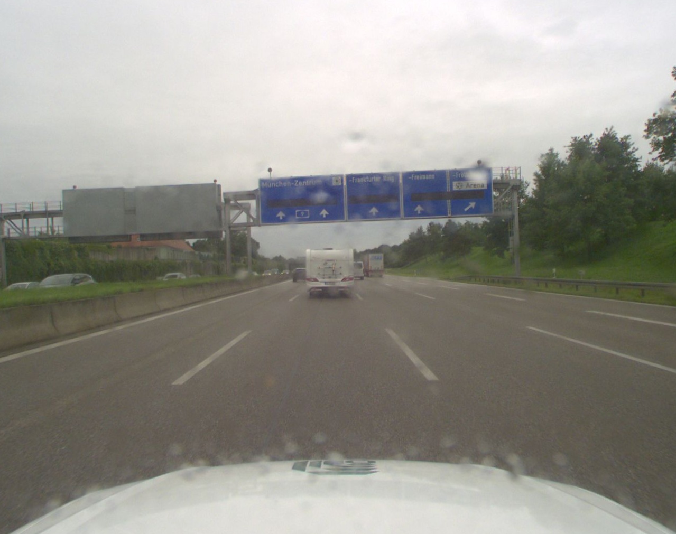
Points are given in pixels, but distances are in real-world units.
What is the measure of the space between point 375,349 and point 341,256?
51.8ft

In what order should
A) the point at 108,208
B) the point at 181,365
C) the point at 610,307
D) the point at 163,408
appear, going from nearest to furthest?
the point at 163,408 → the point at 181,365 → the point at 610,307 → the point at 108,208

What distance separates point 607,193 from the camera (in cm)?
4836

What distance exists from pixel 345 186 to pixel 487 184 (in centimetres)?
1113

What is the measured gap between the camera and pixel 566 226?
172 feet

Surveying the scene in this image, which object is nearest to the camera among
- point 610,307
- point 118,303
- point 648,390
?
point 648,390

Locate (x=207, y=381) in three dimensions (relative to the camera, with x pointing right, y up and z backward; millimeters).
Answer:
(-1784, -1542, -6943)

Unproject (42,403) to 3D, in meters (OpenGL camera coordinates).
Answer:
(-3.46, -1.58, -5.92)

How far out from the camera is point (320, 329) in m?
12.8

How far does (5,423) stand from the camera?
5.12 metres

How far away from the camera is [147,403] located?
5842mm

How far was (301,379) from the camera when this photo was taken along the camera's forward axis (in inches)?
282

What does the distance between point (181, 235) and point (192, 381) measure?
49805 mm

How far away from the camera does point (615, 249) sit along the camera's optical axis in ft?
168

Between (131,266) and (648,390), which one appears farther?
(131,266)

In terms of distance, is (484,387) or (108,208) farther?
(108,208)

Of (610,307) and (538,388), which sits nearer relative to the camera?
(538,388)

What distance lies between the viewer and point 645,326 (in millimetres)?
12705

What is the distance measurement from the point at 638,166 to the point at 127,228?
179 ft

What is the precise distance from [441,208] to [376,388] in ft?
117

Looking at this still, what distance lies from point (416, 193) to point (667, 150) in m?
16.7

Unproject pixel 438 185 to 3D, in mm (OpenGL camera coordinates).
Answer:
(7878, 6419, -40839)

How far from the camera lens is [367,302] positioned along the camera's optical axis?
22156 mm
